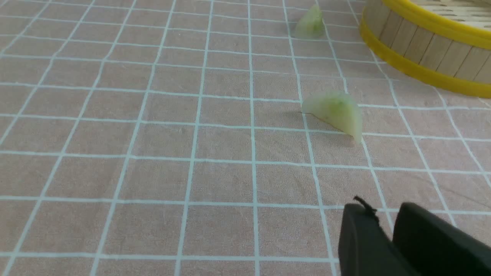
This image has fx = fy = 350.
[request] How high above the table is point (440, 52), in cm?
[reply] 3.7
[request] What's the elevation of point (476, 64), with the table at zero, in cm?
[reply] 3.6
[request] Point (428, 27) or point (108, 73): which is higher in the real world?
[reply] point (428, 27)
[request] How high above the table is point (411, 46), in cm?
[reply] 3.0
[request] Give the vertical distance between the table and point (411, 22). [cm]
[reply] 5.3
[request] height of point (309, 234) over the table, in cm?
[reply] 0.0
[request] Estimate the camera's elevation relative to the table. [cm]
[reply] 20.9
